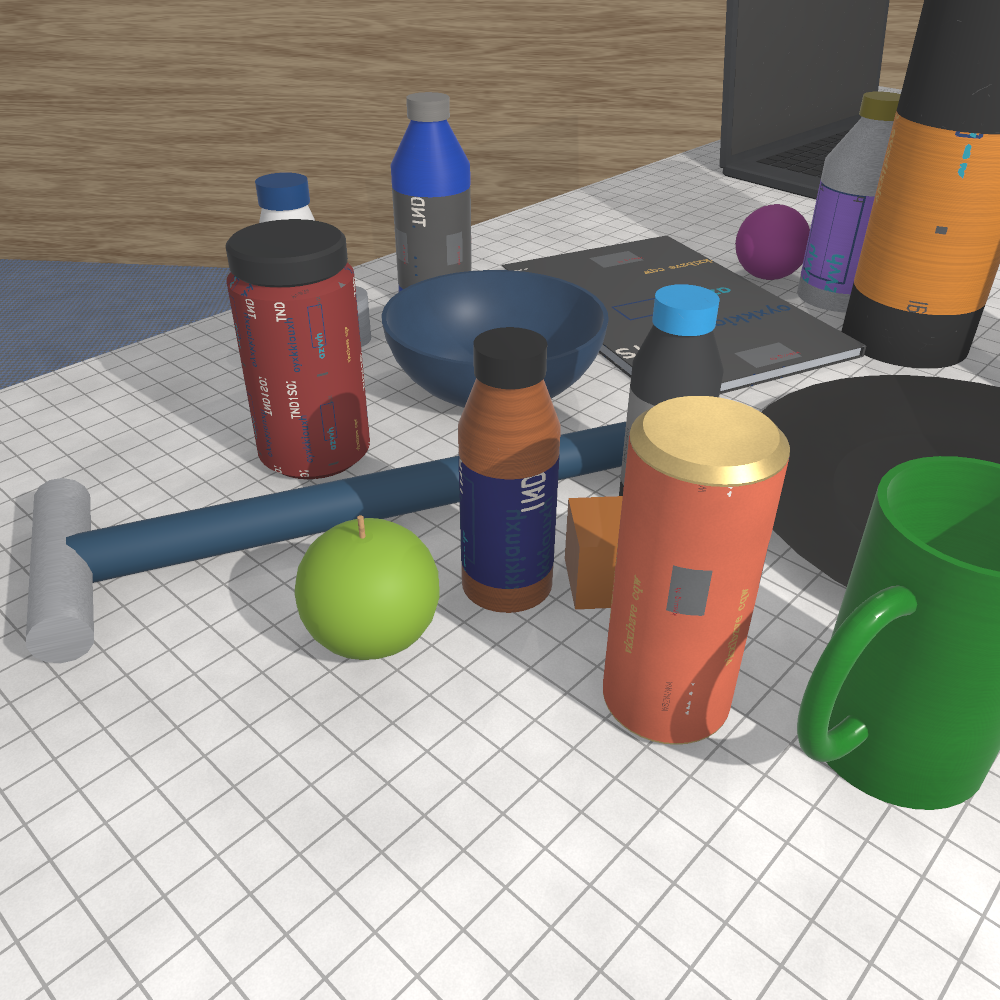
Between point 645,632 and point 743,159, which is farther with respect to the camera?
point 743,159

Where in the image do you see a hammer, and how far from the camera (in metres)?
(227, 531), 0.439 metres

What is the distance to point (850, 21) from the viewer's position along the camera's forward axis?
105.2 centimetres

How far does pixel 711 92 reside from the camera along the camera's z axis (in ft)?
9.011

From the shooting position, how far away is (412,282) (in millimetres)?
679

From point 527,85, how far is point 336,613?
2.764 metres

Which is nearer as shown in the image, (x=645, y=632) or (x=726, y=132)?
(x=645, y=632)

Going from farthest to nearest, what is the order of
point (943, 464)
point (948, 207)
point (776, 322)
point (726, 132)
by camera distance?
point (726, 132)
point (776, 322)
point (948, 207)
point (943, 464)

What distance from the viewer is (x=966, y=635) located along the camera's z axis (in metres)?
0.285

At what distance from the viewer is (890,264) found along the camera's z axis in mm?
597

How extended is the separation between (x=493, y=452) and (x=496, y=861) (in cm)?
15.7

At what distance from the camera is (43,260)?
3.262m

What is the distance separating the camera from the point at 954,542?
341mm

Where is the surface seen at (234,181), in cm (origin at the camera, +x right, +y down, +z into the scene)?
(-89.9, -107.9, 303.2)

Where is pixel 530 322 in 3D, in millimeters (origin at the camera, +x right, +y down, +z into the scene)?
(21, -124, 626)

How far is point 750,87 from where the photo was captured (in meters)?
0.961

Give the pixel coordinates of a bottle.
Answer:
(508, 473)

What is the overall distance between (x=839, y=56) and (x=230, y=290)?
36.00 inches

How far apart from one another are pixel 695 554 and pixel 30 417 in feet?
1.482
